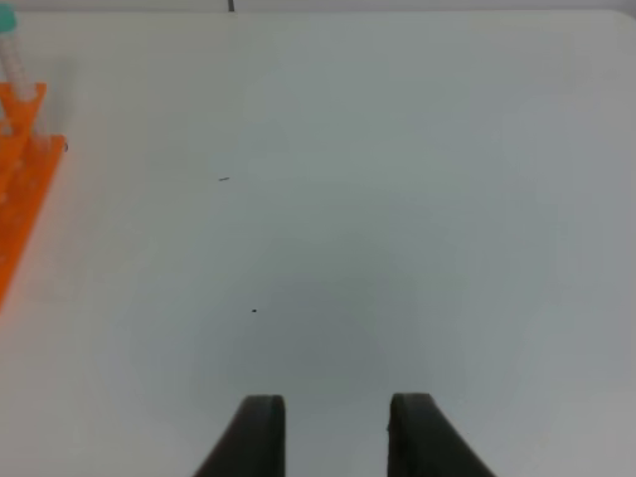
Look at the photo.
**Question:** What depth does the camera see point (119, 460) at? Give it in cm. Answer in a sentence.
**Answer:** In this image, the depth of point (119, 460) is roughly 40.6 centimetres.

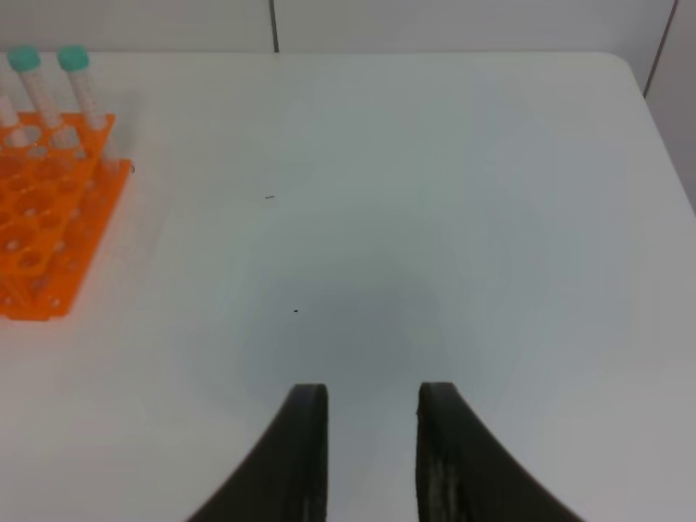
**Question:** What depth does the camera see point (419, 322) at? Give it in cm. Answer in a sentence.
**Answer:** In this image, the depth of point (419, 322) is roughly 46.8 centimetres.

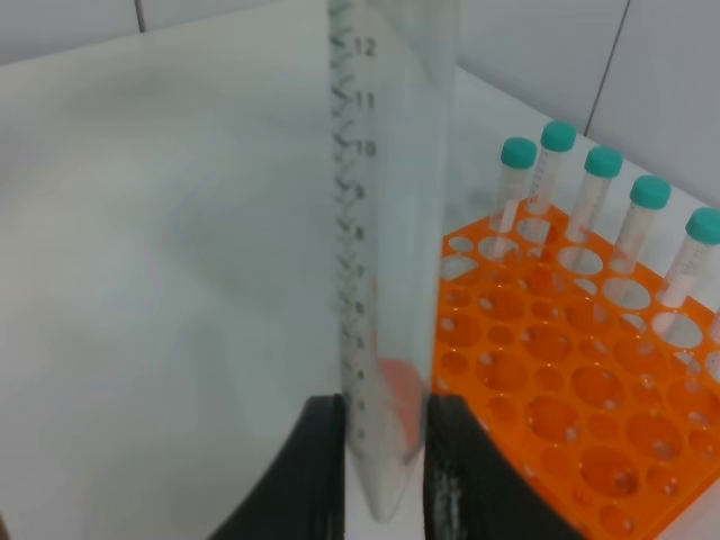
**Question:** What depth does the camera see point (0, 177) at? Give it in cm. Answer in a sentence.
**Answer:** In this image, the depth of point (0, 177) is roughly 54.6 centimetres.

